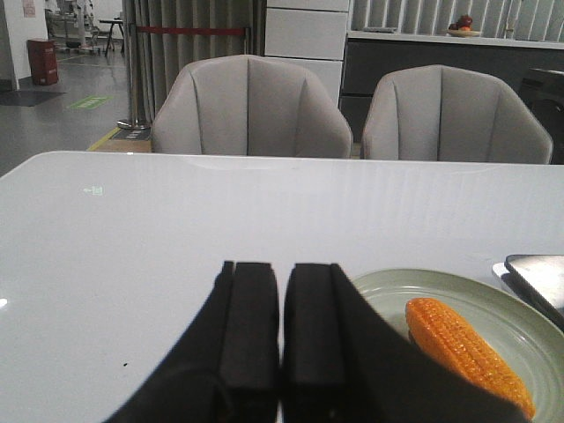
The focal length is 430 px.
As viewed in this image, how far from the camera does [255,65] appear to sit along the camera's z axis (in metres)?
1.180

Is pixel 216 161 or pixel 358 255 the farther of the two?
pixel 216 161

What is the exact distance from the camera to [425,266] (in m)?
0.514

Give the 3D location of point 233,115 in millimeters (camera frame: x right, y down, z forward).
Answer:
(-131, -204, 1158)

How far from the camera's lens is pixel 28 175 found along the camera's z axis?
28.25 inches

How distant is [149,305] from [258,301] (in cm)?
35.9

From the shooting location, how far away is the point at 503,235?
600mm

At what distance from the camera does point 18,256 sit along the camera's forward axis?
1.605 feet

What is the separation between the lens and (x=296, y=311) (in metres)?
0.095

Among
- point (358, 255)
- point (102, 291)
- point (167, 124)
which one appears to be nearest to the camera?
point (102, 291)

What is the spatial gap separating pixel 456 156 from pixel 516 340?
91.3 cm

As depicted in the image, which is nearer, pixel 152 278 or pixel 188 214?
pixel 152 278

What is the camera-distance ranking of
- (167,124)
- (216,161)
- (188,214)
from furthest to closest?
(167,124)
(216,161)
(188,214)

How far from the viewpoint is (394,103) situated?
46.43 inches

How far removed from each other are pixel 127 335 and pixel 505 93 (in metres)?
1.155

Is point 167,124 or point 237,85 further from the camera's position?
point 237,85

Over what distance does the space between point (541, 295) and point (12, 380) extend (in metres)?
0.449

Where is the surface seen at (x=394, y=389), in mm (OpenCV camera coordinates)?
(17, 30, 66)

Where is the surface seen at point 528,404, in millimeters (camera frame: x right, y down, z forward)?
(157, 136, 278)

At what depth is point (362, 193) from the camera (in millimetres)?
730

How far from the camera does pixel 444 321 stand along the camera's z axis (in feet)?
1.140

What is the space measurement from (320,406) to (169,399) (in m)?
0.027

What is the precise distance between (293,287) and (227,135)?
3.529ft
